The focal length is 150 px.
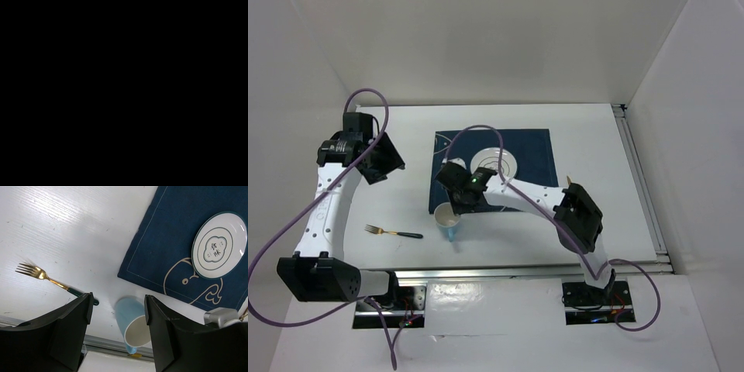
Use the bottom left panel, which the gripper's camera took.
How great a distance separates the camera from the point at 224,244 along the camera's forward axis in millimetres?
419

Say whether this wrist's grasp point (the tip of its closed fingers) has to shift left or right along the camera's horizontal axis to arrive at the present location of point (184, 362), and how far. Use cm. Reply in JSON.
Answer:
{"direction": "right", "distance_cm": 3.1}

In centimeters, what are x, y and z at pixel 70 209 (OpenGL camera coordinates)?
(-10.7, 14.1, -30.2)

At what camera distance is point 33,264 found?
319 mm

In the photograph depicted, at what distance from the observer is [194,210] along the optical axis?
367mm

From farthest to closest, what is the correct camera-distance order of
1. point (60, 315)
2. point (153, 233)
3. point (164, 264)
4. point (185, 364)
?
1. point (164, 264)
2. point (153, 233)
3. point (60, 315)
4. point (185, 364)

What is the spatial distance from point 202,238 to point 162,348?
0.387m

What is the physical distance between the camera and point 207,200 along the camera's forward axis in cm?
36.6

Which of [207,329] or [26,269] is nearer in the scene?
[207,329]

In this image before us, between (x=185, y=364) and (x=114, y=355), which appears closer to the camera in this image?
(x=185, y=364)

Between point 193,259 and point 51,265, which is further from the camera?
point 193,259

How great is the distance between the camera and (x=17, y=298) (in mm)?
334

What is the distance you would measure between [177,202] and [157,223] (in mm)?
65

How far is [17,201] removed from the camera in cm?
27.7

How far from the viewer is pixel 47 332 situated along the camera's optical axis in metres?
0.070

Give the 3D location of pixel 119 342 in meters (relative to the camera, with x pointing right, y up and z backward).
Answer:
(-0.014, -0.183, -0.449)

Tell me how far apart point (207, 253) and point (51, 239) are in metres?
0.391

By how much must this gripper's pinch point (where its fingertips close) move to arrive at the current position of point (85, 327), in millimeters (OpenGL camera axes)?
(-28, -25, 15)

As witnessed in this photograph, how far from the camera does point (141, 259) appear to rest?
37.5 centimetres

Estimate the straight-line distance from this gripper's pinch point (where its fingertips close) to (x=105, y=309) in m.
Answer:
0.260

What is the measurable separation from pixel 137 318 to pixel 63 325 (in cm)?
26.1

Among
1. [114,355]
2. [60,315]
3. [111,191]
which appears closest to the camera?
[60,315]

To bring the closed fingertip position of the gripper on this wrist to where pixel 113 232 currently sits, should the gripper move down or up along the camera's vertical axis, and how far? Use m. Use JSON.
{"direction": "up", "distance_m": 0.123}

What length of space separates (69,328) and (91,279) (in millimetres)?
271

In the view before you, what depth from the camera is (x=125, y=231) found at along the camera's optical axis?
1.128 feet

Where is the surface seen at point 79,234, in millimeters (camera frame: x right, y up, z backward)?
(-95, 97, -322)

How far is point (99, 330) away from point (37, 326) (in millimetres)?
367
